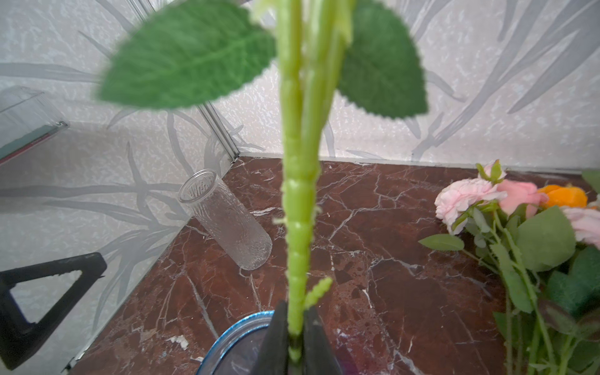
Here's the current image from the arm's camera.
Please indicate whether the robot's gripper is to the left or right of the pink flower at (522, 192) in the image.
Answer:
Left
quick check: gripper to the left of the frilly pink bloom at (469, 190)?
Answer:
Yes
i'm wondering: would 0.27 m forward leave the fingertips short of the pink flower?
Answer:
No
